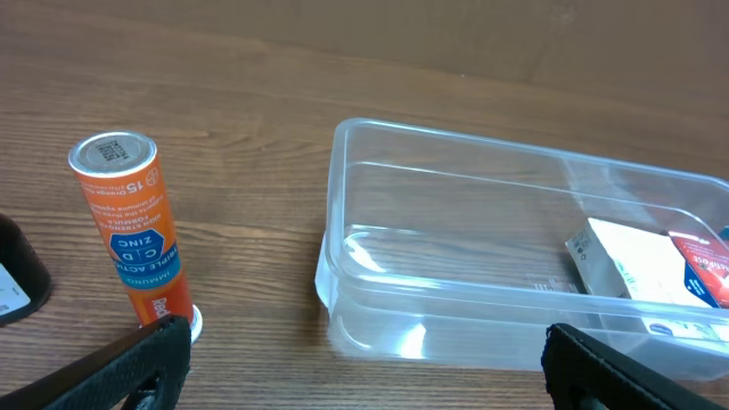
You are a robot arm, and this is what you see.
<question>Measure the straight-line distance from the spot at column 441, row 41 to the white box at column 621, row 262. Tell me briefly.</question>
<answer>42.2 cm or so.</answer>
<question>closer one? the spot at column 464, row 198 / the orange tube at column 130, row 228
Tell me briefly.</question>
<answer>That would be the orange tube at column 130, row 228.</answer>
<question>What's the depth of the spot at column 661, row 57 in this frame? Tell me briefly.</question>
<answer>The spot at column 661, row 57 sits about 60.6 cm away.</answer>
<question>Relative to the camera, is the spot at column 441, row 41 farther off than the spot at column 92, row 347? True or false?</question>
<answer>true</answer>
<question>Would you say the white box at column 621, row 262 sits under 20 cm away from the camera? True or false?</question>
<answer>false</answer>
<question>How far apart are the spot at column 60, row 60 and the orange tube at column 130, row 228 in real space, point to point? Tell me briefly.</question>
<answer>approx 39.8 cm</answer>
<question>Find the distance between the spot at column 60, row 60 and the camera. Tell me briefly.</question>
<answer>Looks like 40.5 cm.</answer>
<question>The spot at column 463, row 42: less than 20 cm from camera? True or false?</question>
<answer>false</answer>
